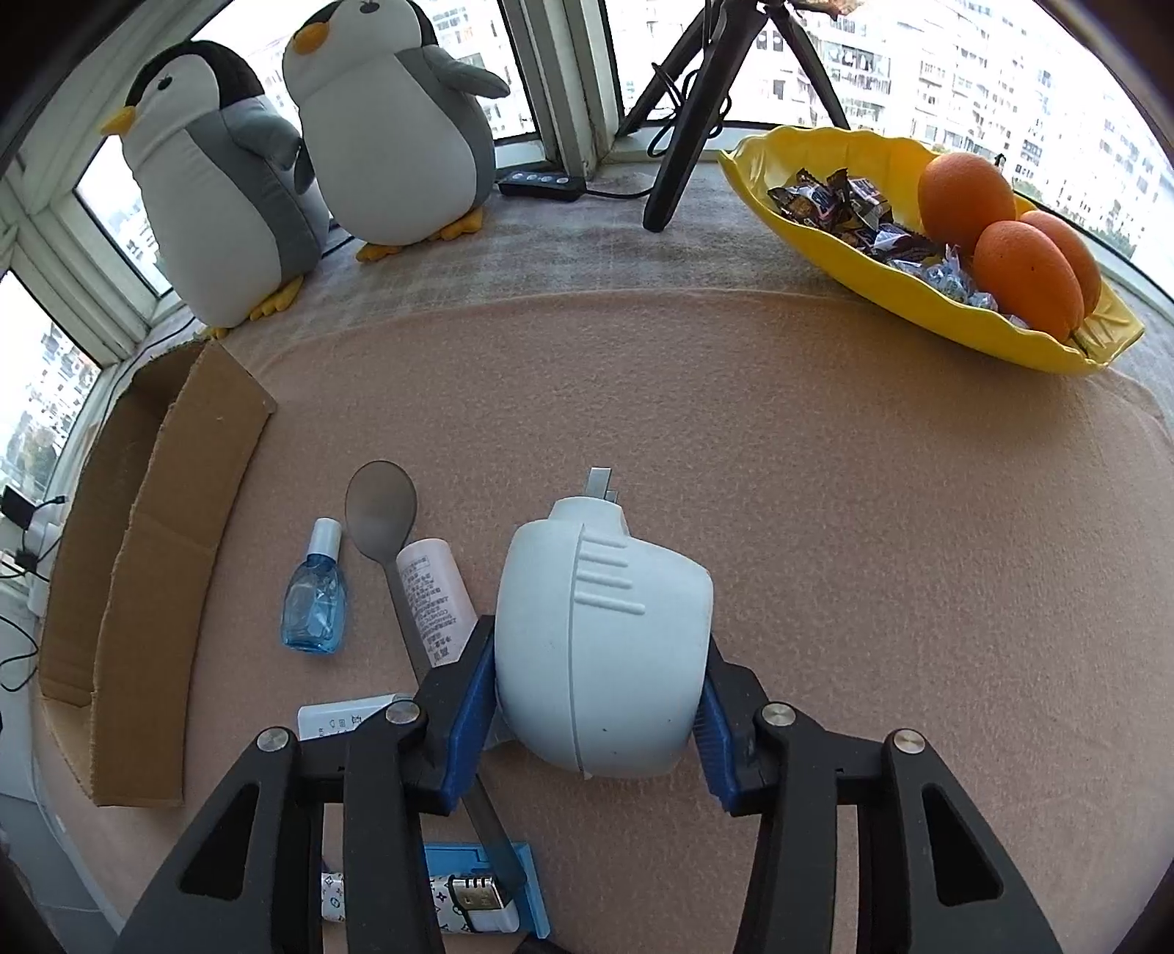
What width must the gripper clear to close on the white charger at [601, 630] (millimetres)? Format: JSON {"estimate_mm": 47}
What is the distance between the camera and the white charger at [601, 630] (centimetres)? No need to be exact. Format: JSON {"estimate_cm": 9}
